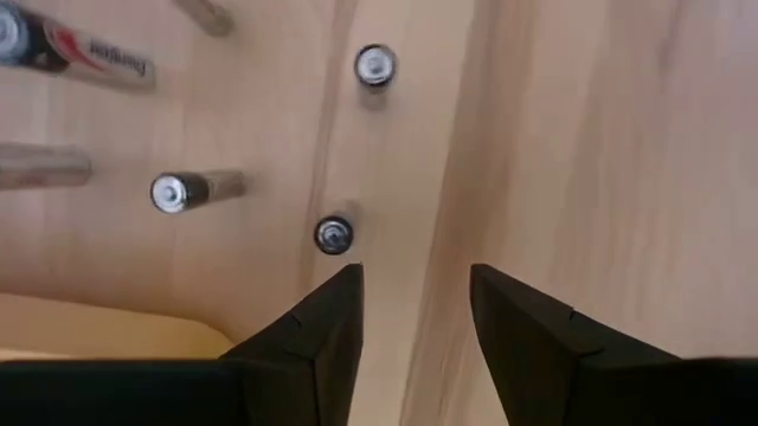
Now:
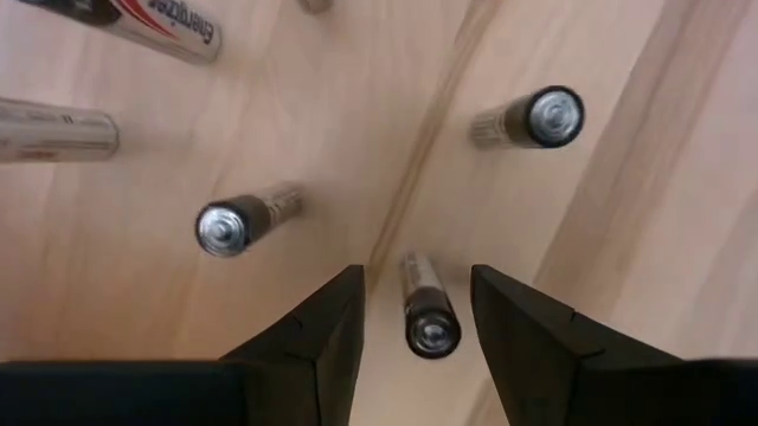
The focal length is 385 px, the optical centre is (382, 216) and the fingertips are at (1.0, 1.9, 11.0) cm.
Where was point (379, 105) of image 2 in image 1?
[286, 94]
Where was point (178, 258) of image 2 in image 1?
[156, 242]
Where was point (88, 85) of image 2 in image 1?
[60, 126]
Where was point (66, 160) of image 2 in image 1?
[52, 185]
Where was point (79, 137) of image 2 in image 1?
[59, 164]
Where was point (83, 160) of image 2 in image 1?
[65, 185]
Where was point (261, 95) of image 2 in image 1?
[194, 108]
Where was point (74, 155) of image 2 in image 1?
[57, 180]
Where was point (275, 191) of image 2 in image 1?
[214, 171]
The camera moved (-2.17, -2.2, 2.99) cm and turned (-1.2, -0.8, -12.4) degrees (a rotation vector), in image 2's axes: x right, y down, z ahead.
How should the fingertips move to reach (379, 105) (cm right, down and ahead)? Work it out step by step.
Same point in image 1: (286, 94)
Lens distortion: small
With the camera's turn undone = (286, 94) rotated by (1.2, 0.8, 12.4) degrees = (320, 68)
Disparity in x = 320 - 379 = -59 px
Pixels from centre = 320 - 382 = -62 px
Depth = (focal length · move right - pixels from centre · move ahead) / disparity = (385 · (-2.17) - (-62) · 2.99) / (-59) = (-835.45 - (-185.38)) / (-59) = -650.07 / (-59) = 11.0 cm
Right of the camera = (x - centre x) · depth / focal length = (379 - 382) · 11.0 / 385 = -0.1 cm
Down from the camera = (y - centre y) · depth / focal length = (105 - 216) · 11.0 / 385 = -3.2 cm
From the fingertips = (right, down, depth) - fingertips = (-0.1, -3.2, 11.0) - (1.0, 1.9, 11.0) = (-1.1, -5.1, 0.0) cm
Between the fingers? no
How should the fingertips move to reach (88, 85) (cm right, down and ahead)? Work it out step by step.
Same point in image 1: (60, 126)
Lens distortion: small
With the camera's turn undone = (60, 126) rotated by (1.2, 0.8, 12.4) degrees = (94, 52)
Disparity in y = 52 - 85 = -33 px
Pixels from centre = 52 - 216 = -164 px
Depth = (focal length · move down - pixels from centre · move ahead) / disparity = (385 · (-2.2) - (-164) · 2.99) / (-33) = (-847 - (-490.36)) / (-33) = -356.64 / (-33) = 10.8 cm
Right of the camera ≈ -8.4 cm
Down from the camera ≈ -3.7 cm
From the fingertips = (right, down, depth) - fingertips = (-8.4, -3.7, 10.8) - (1.0, 1.9, 11.0) = (-9.4, -5.6, -0.2) cm
Between the fingers? no
